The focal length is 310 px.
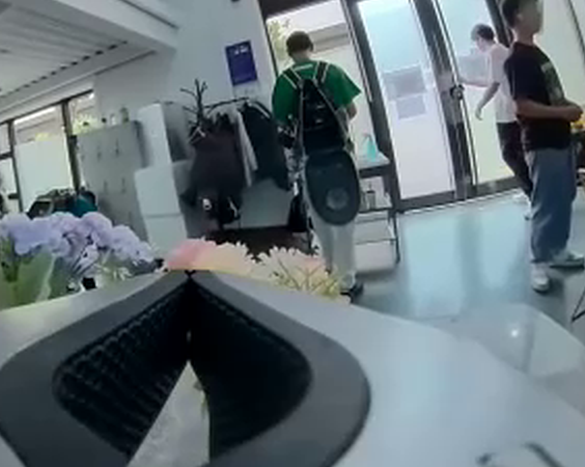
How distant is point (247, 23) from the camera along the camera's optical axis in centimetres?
276.5

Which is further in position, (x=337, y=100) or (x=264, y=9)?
(x=264, y=9)

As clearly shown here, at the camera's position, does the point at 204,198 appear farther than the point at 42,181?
No

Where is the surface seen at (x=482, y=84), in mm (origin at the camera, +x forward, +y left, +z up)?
(2959, -2047, 1345)

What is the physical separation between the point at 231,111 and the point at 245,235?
1342 millimetres

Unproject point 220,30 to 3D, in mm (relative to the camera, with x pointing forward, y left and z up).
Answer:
(2809, 677, 2136)

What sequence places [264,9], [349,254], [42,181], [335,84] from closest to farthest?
[335,84]
[349,254]
[264,9]
[42,181]

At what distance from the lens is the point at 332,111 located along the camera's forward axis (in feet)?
5.94

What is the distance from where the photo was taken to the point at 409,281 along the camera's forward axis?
2.27m

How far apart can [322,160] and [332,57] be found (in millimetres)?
1778

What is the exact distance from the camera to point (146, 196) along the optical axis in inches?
117.73

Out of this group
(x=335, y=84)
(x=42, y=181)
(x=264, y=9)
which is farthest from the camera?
(x=42, y=181)

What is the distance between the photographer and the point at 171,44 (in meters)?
2.79

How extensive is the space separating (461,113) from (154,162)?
128.12 inches

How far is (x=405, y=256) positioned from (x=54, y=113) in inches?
189.02

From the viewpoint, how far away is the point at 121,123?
2.88 metres

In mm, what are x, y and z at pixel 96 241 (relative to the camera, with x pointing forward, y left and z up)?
(307, 208, -21)

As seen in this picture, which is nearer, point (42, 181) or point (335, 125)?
point (335, 125)

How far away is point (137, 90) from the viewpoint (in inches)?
124.60

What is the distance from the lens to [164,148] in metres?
2.92

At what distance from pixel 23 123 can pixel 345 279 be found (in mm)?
5167

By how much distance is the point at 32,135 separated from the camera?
3685mm

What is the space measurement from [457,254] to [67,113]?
492.0cm
